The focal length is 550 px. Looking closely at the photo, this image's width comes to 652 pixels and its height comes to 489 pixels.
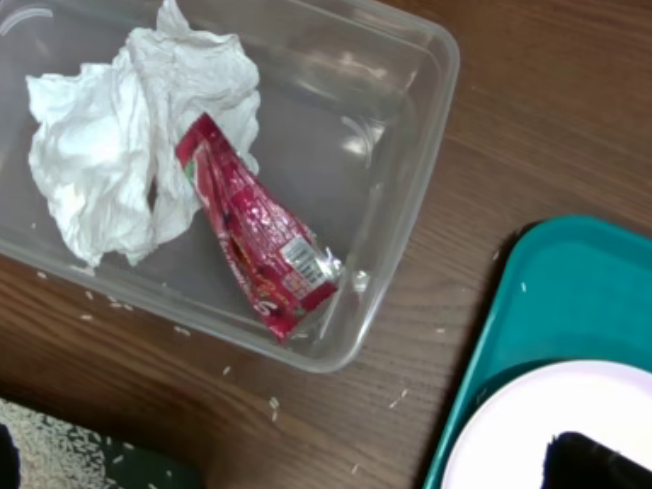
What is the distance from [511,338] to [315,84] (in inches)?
8.44

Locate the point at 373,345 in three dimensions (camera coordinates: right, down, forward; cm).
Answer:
(3.0, 6.5, 36.0)

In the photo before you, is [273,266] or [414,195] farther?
[273,266]

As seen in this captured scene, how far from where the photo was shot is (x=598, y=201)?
0.392 m

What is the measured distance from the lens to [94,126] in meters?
0.342

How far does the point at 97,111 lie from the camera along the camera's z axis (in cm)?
34.6

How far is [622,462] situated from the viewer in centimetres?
8.2

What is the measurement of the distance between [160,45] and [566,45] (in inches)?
11.26

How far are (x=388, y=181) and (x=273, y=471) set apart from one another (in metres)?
0.200

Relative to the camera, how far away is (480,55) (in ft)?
1.337

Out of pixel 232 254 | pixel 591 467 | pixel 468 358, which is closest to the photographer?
pixel 591 467

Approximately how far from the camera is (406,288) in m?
0.369

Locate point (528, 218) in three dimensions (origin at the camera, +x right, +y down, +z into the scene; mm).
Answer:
(136, -17, 386)

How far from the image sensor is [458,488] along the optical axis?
338 millimetres

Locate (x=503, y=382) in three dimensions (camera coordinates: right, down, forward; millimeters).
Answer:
(112, 88, 360)

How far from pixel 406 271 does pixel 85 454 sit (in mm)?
233

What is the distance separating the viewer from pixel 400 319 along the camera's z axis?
36.5 cm

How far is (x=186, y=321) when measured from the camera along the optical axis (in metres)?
0.340

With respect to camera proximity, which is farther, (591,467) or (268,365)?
(268,365)

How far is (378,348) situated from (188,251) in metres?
0.139

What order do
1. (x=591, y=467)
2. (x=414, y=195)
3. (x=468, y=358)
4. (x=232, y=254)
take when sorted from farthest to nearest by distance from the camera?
(x=468, y=358) → (x=232, y=254) → (x=414, y=195) → (x=591, y=467)

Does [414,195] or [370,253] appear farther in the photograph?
[370,253]

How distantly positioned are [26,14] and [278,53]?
7.18 inches
